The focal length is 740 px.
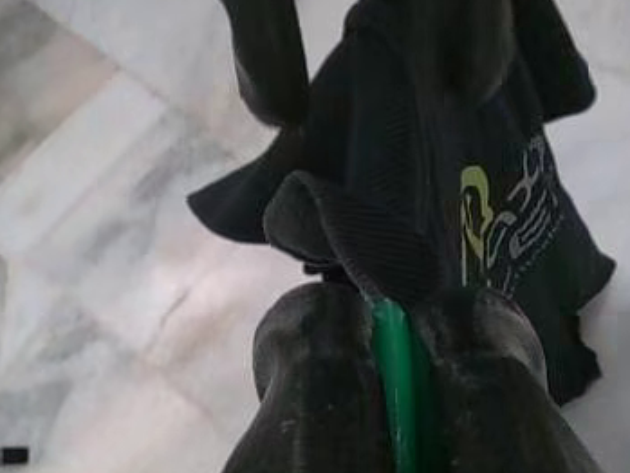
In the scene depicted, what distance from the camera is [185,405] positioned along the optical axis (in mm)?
853

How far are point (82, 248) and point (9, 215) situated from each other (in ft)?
0.441

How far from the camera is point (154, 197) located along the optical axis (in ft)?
3.133

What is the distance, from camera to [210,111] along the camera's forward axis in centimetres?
97.0

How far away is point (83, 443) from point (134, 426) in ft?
0.233

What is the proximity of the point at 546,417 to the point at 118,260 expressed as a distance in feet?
3.014

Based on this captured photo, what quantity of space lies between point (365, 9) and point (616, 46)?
0.737 metres

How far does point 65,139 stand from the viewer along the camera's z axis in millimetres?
1030

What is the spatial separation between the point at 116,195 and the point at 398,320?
0.930 meters

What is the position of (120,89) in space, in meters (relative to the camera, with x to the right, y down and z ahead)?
(-0.267, -0.201, 1.027)

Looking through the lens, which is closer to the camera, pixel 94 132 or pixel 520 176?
pixel 520 176

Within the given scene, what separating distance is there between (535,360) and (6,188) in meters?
1.060

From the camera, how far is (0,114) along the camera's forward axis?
108.1 cm

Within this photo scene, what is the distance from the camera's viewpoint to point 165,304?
902 mm

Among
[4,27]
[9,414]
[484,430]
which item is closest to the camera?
[484,430]

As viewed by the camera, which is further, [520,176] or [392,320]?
[520,176]

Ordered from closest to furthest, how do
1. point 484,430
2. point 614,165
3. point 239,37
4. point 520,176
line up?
point 484,430 < point 239,37 < point 520,176 < point 614,165

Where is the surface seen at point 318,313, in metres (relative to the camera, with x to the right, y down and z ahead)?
(0.000, 0.009, 0.082)

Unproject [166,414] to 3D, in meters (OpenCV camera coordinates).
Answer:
(-0.174, 0.210, 0.856)

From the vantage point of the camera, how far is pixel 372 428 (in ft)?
0.211

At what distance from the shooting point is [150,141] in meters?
0.984

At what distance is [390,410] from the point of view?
0.075m
